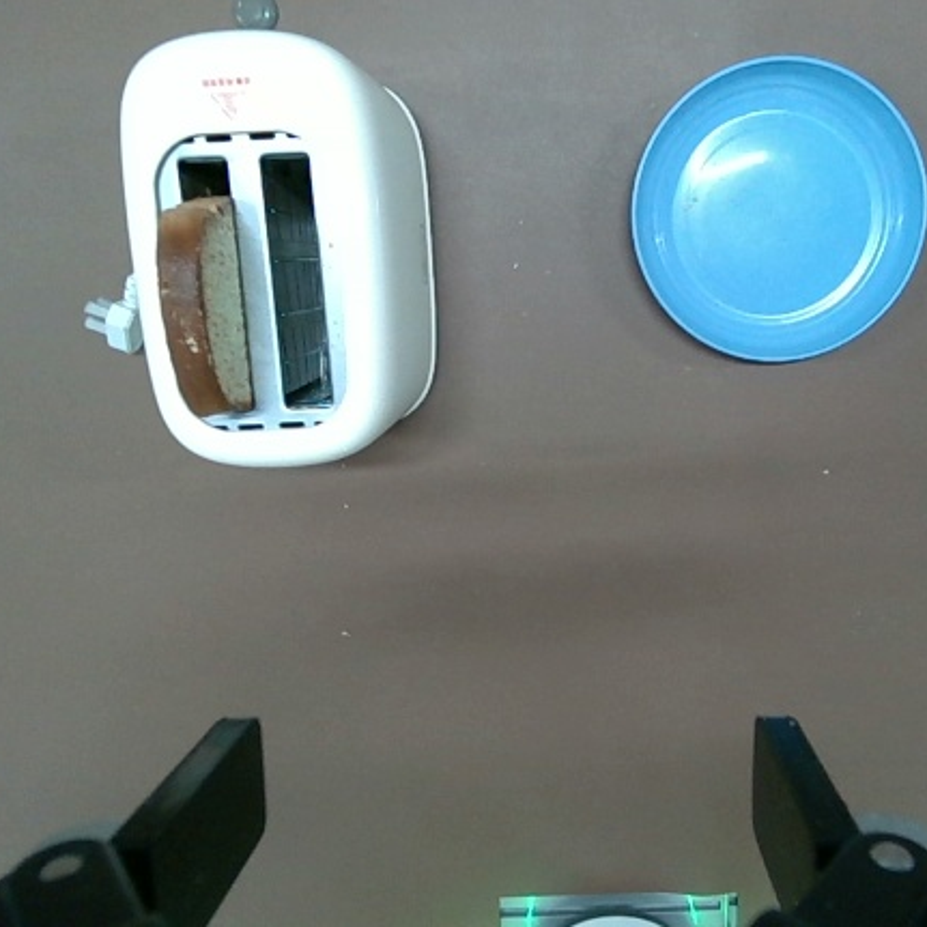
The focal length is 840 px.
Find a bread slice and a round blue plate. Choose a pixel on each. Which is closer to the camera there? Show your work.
Bread slice: pixel (196, 239), depth ≈ 37.4 cm
Round blue plate: pixel (779, 186), depth ≈ 56.6 cm
Comparison: 37.4 < 56.6
Answer: bread slice
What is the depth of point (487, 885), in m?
0.679
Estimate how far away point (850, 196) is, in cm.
56.6
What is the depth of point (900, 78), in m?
0.562
